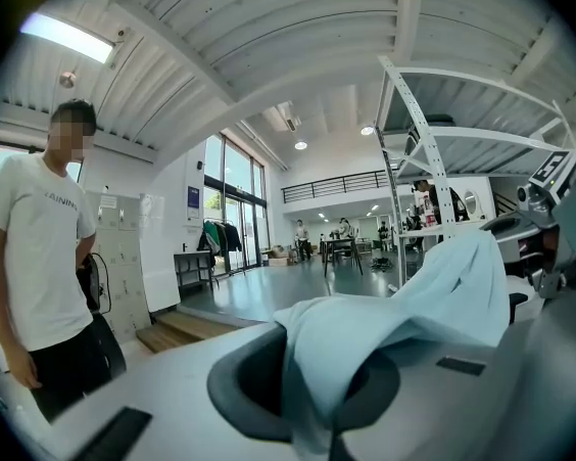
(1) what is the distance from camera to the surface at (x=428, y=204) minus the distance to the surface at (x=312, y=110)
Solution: -4.06 meters
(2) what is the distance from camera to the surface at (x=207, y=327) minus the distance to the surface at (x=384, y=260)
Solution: -1.66 meters
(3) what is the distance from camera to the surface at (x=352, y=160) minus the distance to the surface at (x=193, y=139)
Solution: 4.02 meters
